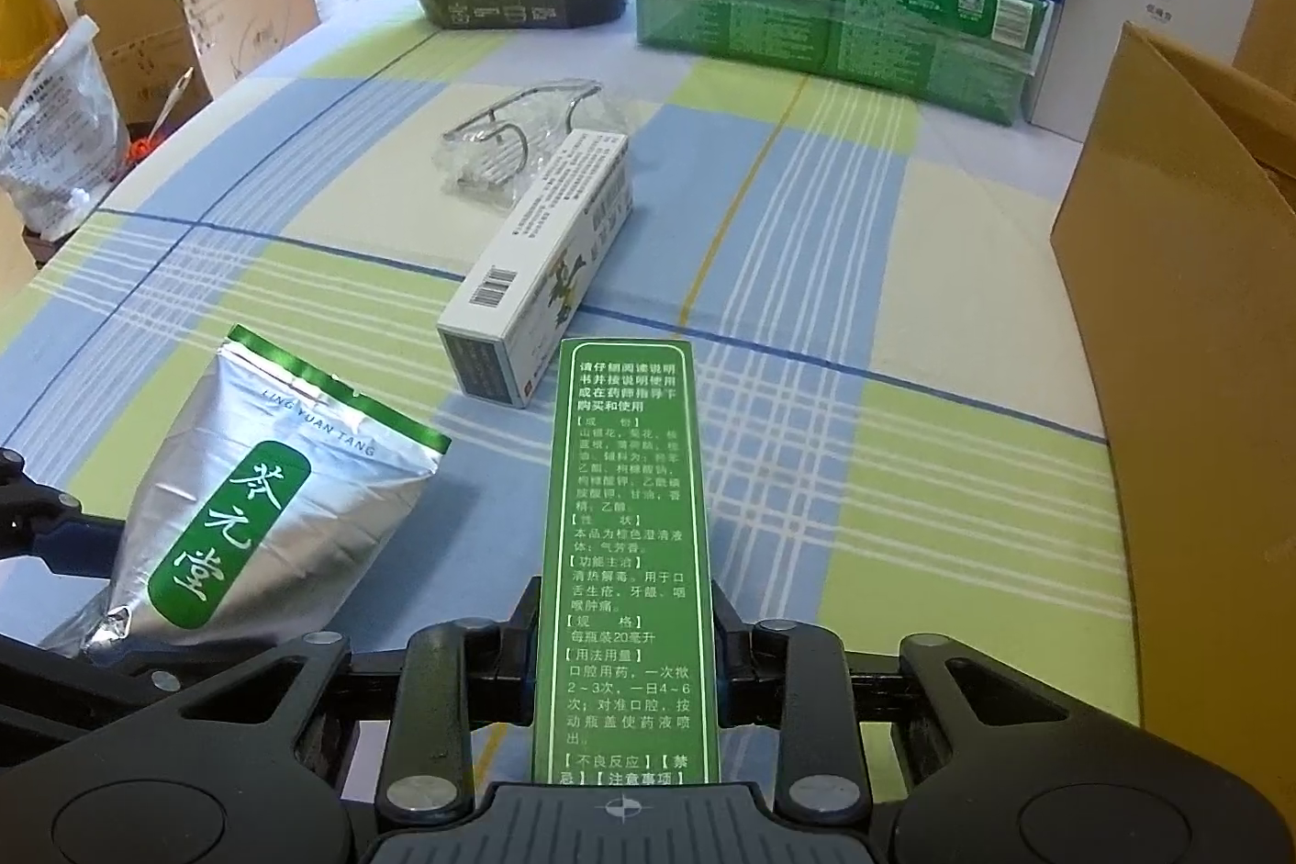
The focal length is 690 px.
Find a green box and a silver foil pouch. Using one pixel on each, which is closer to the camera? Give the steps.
Green box: pixel (626, 626), depth ~ 9.7 cm
Silver foil pouch: pixel (280, 481), depth ~ 15.5 cm
Comparison: 9.7 < 15.5
Closer: green box
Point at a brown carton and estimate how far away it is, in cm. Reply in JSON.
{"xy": [1182, 348], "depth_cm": 16.7}
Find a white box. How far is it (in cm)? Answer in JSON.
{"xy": [504, 323], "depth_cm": 22.2}
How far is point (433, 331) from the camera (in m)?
0.270
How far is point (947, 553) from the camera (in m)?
0.202
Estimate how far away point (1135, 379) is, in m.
0.200
